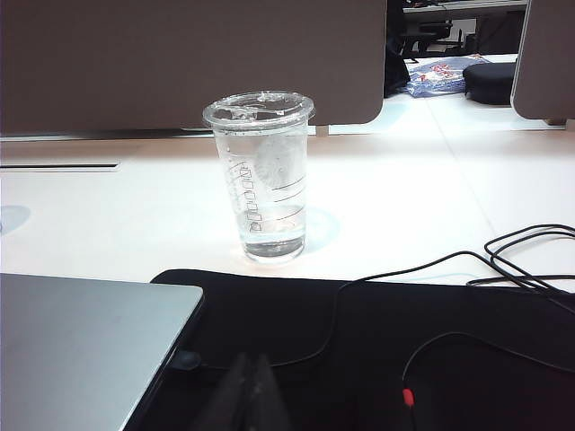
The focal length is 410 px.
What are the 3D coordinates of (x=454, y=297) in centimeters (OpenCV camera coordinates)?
(13.1, 6.8, 33.3)

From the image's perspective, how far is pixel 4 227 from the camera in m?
0.508

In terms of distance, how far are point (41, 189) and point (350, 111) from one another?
501 mm

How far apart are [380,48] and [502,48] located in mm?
3462

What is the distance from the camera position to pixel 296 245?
15.90 inches

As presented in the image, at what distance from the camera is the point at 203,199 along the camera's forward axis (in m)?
0.538

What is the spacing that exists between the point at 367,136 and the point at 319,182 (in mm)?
207

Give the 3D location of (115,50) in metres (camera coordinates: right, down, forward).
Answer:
(-0.298, -0.275, 0.691)

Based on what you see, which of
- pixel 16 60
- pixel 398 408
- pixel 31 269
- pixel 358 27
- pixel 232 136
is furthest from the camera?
pixel 16 60

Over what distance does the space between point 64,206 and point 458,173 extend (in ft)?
1.747

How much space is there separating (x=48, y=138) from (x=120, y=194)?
1.232 ft

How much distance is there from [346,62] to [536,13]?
0.922 feet

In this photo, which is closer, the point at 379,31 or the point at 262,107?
the point at 262,107

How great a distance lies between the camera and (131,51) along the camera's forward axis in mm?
689

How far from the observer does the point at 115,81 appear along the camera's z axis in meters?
0.722

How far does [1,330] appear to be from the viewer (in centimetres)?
30.6

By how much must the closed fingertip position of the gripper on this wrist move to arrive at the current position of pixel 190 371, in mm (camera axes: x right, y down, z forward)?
(-59, 68, 178)

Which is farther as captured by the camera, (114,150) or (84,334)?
(114,150)

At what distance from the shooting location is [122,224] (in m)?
0.493

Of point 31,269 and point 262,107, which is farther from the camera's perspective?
point 31,269

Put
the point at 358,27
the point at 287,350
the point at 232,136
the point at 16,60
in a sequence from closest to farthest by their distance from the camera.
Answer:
1. the point at 287,350
2. the point at 232,136
3. the point at 358,27
4. the point at 16,60

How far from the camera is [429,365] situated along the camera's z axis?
0.275 metres

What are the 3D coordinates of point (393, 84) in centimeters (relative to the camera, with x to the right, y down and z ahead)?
(23.9, -30.8, 97.4)

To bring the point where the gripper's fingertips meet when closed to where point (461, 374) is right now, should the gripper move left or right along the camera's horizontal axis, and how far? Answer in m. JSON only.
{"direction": "right", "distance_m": 0.119}

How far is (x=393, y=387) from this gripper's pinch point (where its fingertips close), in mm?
182

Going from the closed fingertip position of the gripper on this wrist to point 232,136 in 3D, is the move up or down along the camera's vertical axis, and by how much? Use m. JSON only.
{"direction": "up", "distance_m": 0.100}

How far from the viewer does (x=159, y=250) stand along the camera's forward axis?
0.437 meters
